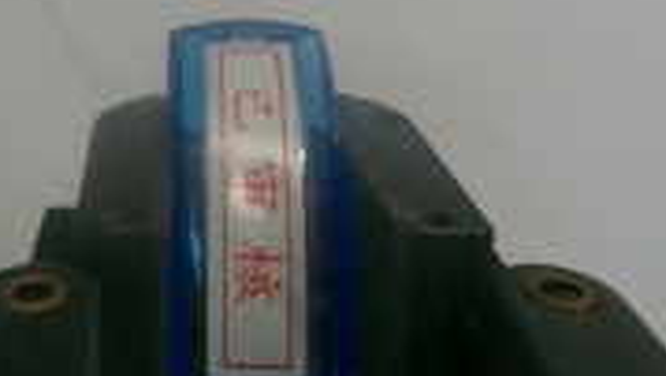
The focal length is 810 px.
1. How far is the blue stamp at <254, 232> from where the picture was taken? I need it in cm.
9.0 cm
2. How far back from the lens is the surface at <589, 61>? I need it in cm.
27.0 cm
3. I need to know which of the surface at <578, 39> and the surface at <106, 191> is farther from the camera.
the surface at <578, 39>
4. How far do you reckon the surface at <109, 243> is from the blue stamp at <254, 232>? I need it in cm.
2.0 cm
